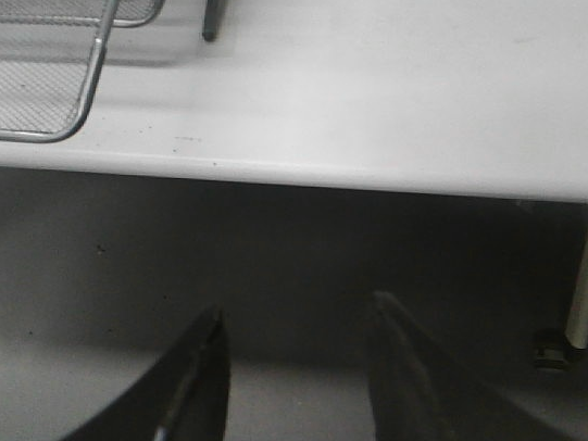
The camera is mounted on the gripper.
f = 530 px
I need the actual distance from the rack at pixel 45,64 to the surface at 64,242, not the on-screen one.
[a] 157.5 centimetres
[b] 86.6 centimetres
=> [b] 86.6 centimetres
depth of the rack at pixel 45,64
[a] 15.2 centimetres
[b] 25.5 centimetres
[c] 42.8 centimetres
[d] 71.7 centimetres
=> [c] 42.8 centimetres
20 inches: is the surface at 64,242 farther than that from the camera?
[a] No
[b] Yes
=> [b] Yes
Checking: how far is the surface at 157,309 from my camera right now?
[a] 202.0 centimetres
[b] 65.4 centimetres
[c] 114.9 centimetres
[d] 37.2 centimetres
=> [c] 114.9 centimetres
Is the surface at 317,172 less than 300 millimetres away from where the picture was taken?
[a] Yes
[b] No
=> [b] No
